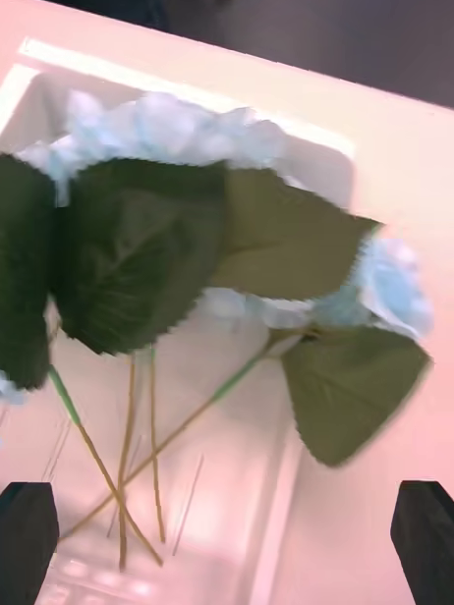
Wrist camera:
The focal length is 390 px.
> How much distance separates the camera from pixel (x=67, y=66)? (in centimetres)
26.0 centimetres
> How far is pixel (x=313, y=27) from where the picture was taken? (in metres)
1.437 metres
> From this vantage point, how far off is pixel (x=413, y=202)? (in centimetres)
39.8 centimetres
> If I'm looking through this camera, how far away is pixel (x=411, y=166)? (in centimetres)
41.1 centimetres
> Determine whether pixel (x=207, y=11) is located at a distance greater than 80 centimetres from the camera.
yes
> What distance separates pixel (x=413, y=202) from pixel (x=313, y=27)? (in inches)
55.4 inches
